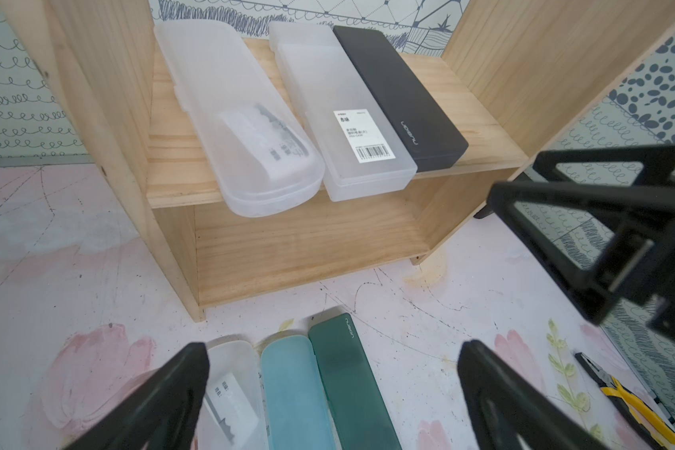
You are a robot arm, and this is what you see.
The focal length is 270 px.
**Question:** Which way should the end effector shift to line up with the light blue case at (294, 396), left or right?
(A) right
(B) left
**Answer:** (B) left

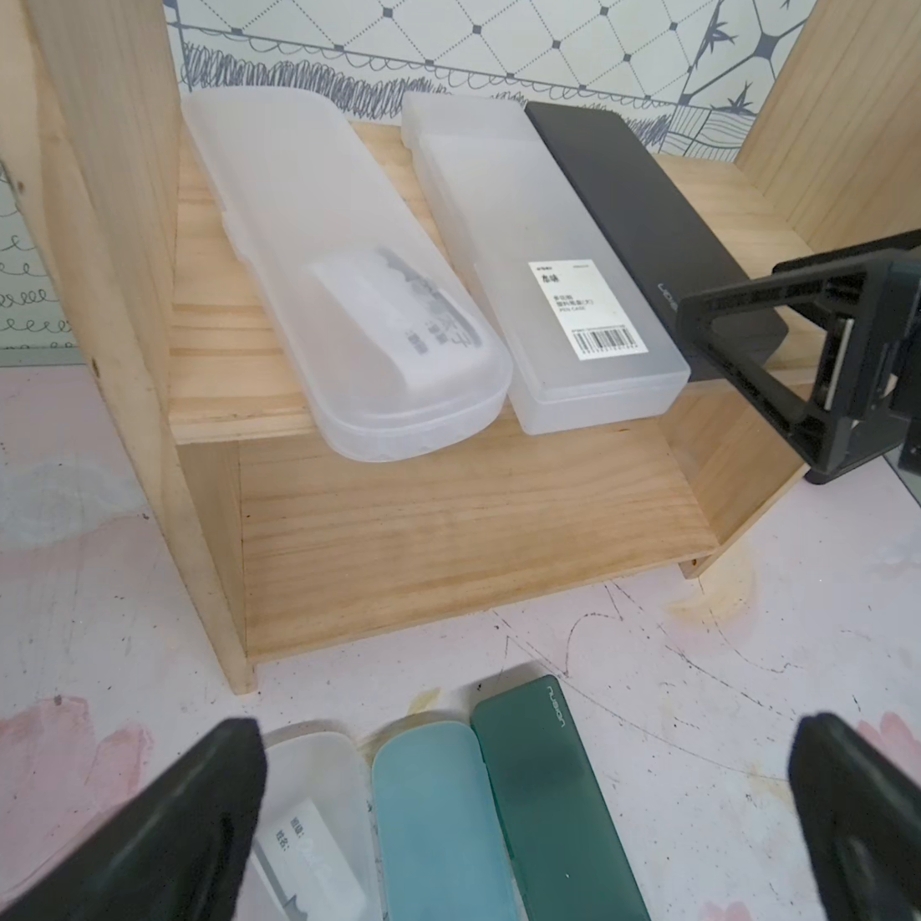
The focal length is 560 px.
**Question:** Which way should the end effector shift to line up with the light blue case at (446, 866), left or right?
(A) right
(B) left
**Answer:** (B) left

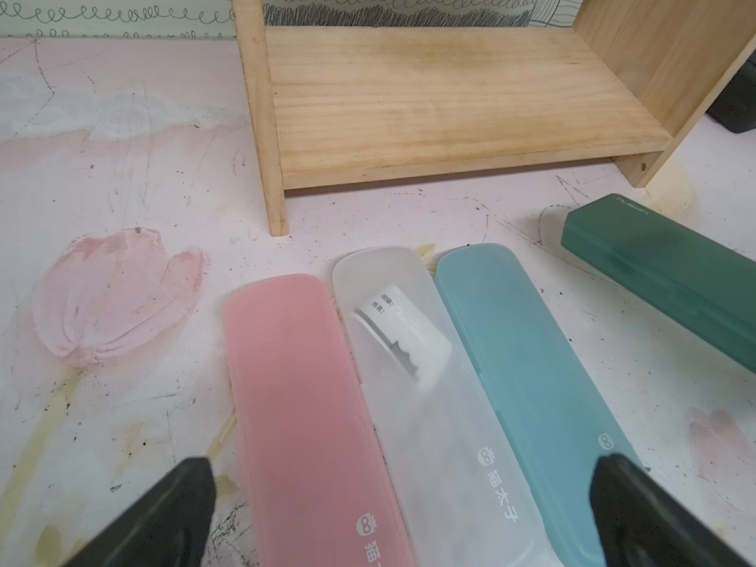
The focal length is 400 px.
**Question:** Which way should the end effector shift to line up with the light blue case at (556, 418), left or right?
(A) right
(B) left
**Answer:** (A) right

